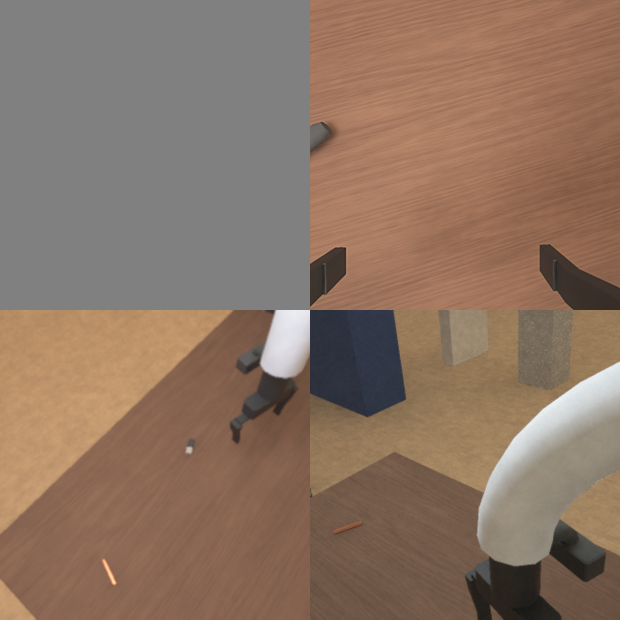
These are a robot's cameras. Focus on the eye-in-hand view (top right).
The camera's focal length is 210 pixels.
The depth of the point at (x=565, y=15) is 0.178 meters.
The z-distance from the camera to the point at (x=558, y=141) is 0.178 meters.
The distance from the camera to the point at (x=578, y=51) is 0.179 meters.
The range from the camera to the point at (x=396, y=115) is 0.173 meters.
